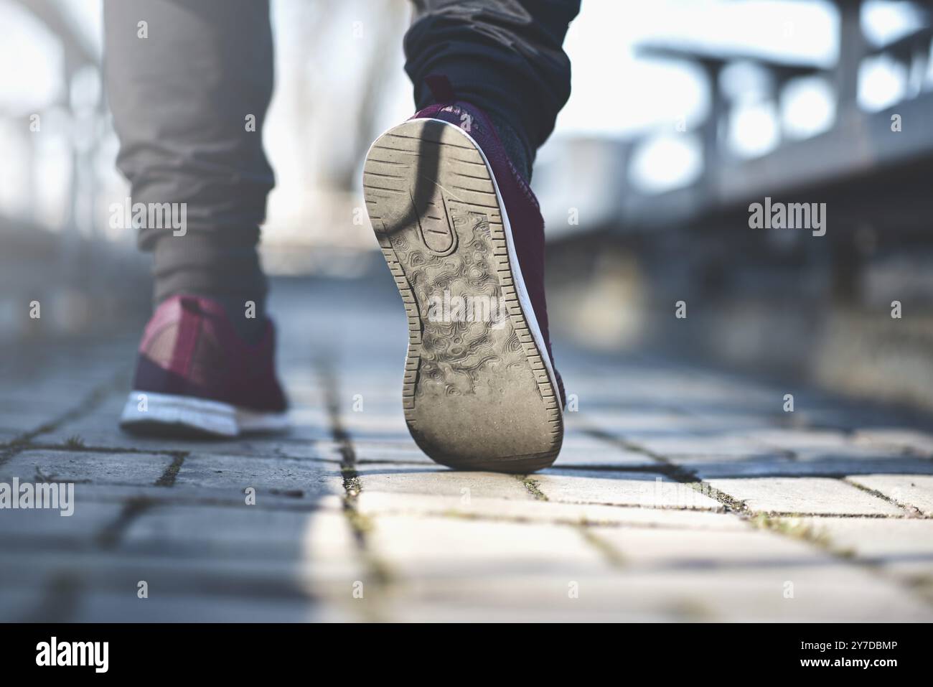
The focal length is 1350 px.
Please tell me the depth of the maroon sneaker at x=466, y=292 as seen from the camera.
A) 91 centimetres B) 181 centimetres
A)
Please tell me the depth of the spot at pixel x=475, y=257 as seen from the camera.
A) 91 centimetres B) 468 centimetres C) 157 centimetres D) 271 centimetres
A)
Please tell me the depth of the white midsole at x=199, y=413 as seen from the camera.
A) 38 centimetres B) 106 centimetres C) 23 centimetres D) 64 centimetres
B)
